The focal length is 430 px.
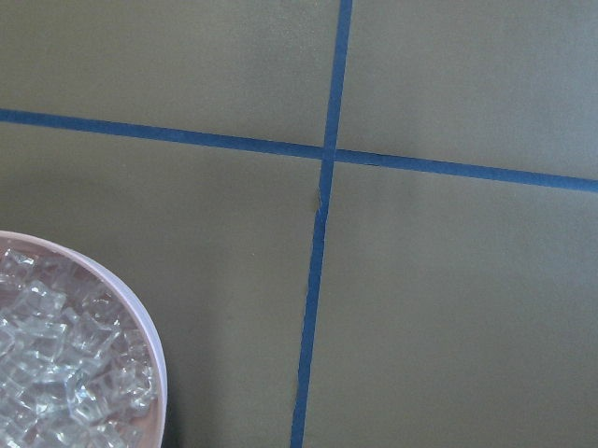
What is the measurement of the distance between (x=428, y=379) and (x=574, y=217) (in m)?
0.18

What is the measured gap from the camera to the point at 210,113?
34.5 centimetres

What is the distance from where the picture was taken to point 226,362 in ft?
1.13

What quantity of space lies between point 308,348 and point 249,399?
0.202 ft

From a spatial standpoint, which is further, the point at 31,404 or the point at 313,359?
the point at 313,359

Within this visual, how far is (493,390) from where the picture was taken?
357mm

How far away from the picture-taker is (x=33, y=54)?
33.7cm

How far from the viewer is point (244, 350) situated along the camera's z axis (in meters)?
0.34

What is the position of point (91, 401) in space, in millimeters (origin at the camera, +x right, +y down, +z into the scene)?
(-138, 118, 284)

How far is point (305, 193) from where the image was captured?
349 mm

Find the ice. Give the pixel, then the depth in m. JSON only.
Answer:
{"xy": [56, 384], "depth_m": 0.279}

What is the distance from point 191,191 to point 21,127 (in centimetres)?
14.0

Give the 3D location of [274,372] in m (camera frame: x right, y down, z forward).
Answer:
(-0.021, 0.121, 0.347)

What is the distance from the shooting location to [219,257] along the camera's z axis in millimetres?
345

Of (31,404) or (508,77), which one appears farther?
(508,77)

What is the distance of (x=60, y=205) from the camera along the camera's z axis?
0.34 metres

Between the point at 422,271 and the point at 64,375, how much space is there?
27.1cm
